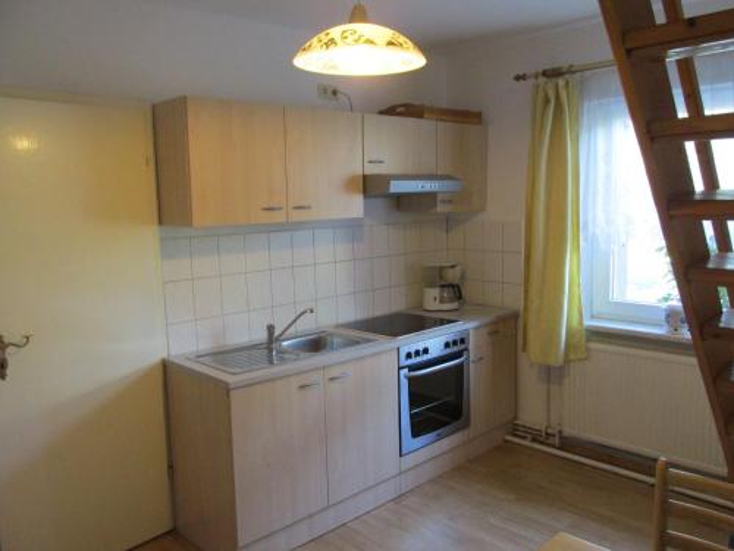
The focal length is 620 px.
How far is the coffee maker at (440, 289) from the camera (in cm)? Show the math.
Edge pixels: (442, 263), (442, 311)
True span ≈ 30.3 cm
Span in pixels = 311 - 263 = 48 px
Distance = focal length × true span / span in pixels = 620 × 30.3 / 48 = 391.4 cm
